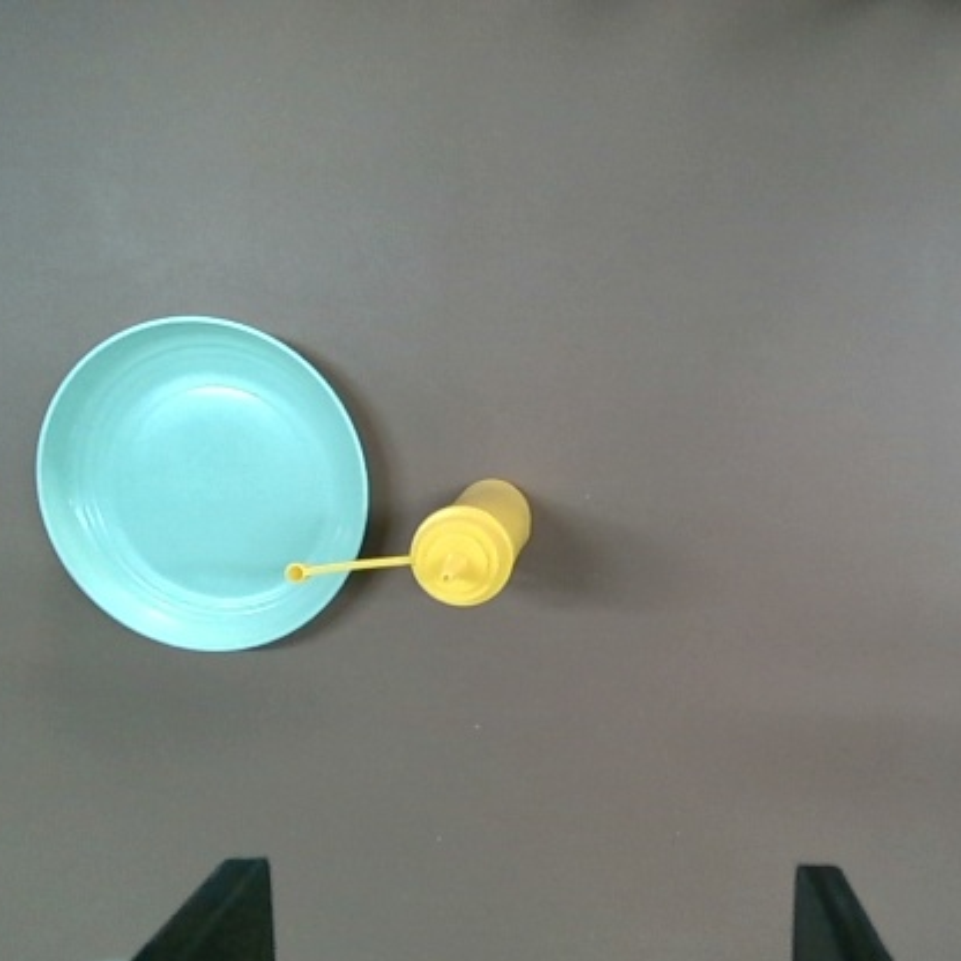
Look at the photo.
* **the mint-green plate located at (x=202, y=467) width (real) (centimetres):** 19.8
